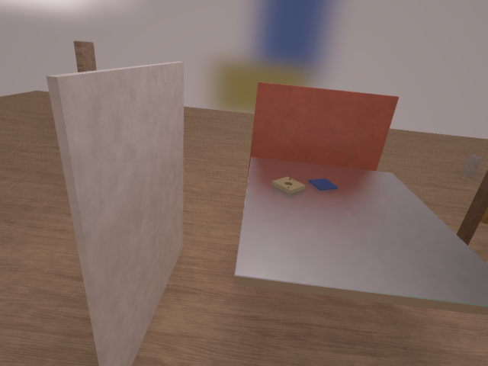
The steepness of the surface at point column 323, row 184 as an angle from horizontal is 1 deg.
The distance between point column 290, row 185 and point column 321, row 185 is 14.3 centimetres.
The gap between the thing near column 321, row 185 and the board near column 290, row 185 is 5.7 centimetres.
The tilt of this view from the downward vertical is 65 deg.
